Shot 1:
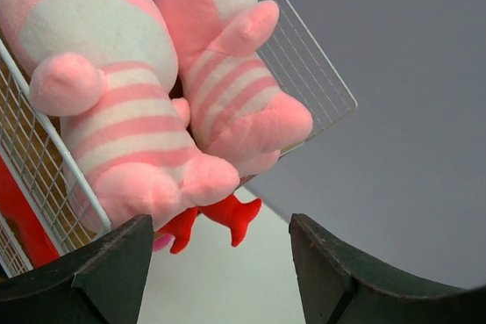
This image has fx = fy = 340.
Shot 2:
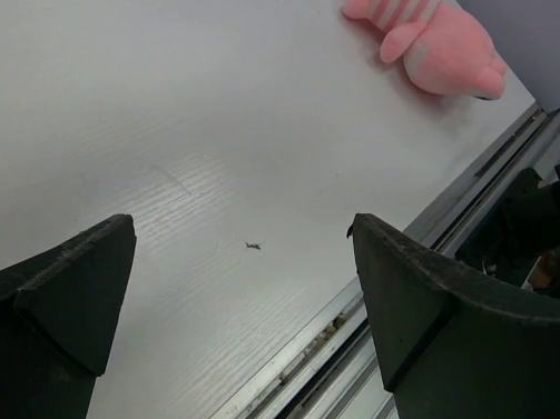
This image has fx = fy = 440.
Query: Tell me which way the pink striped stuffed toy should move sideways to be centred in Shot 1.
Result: Right
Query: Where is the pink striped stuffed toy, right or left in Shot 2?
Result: Right
